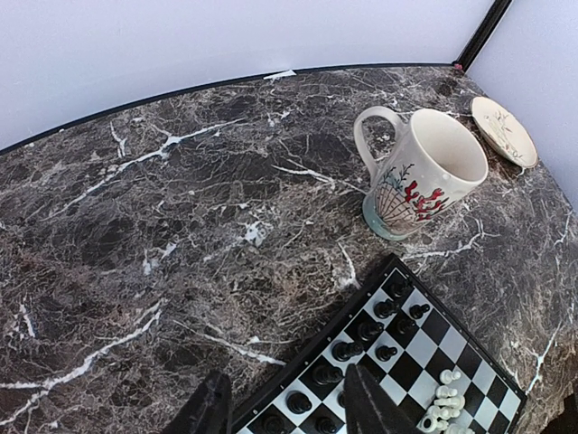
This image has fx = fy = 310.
Q: In the direction the gripper is pointing, how far off is the cream mug?
Options: 173 mm | 354 mm
A: 173 mm
Q: What's the straight-line gap from fingertip to the board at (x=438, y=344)?
Options: 85 mm | 269 mm | 152 mm
A: 269 mm
Q: In the wrist camera image, what side-to-side and up-down translation aligns the tool tip with the cream mug?
Options: left: 127 mm, up: 32 mm | right: 127 mm, down: 32 mm | left: 127 mm, down: 32 mm | right: 127 mm, up: 32 mm
A: right: 127 mm, up: 32 mm
